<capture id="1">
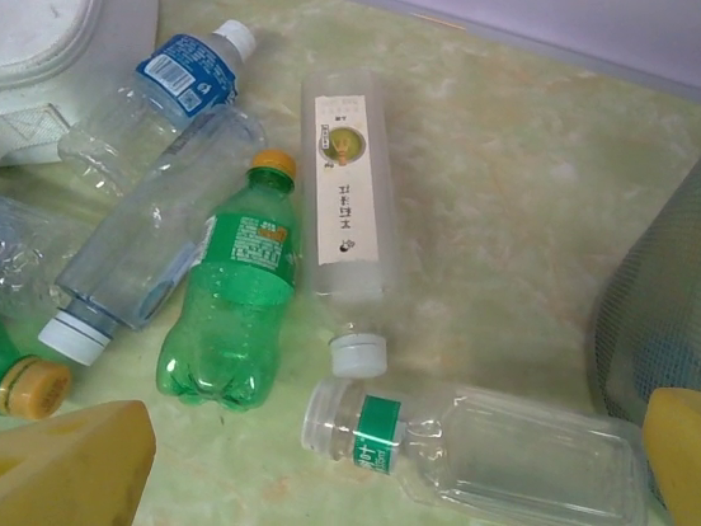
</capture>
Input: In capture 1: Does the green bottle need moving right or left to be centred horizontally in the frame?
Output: Right
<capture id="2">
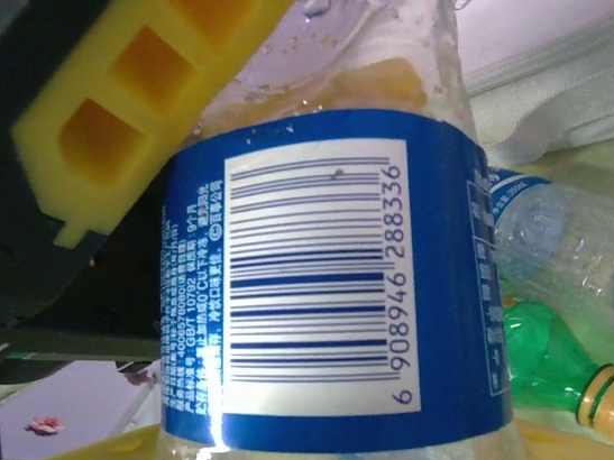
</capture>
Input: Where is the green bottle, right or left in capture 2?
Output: Right
